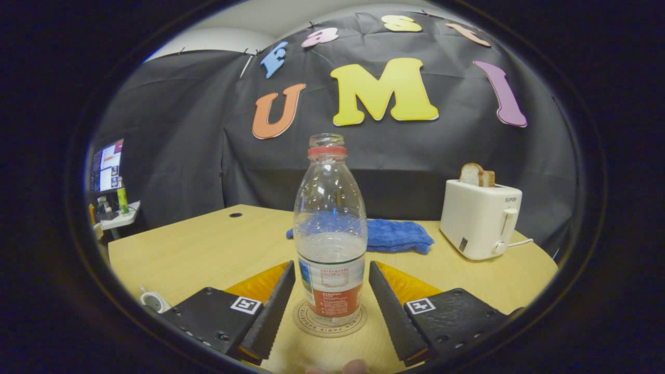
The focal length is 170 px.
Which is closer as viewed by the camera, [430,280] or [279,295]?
[279,295]

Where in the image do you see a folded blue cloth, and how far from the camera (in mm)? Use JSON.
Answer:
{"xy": [400, 235], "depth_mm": 346}

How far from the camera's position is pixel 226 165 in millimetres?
833

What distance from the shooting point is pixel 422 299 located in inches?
2.54

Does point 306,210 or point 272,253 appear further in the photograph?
point 272,253

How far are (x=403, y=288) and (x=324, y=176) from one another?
0.352 feet

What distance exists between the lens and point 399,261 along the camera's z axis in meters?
0.272

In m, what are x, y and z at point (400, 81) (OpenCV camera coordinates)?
(0.217, -0.407, 0.399)

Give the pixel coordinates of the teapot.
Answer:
[153, 300]

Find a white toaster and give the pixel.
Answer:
(480,221)

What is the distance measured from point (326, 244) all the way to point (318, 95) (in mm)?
631

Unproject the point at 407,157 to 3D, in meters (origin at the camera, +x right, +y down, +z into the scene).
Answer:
(0.209, -0.110, 0.432)

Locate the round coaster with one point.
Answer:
[330,325]

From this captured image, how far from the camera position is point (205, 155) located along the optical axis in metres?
0.747

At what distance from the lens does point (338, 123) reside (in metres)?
0.512

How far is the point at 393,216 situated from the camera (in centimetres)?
49.8

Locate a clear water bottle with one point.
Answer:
(330, 228)

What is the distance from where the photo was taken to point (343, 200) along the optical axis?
109mm

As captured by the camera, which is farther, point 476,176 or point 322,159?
point 476,176

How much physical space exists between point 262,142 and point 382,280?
2.452ft

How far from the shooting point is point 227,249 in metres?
0.309

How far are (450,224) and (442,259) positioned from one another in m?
0.115
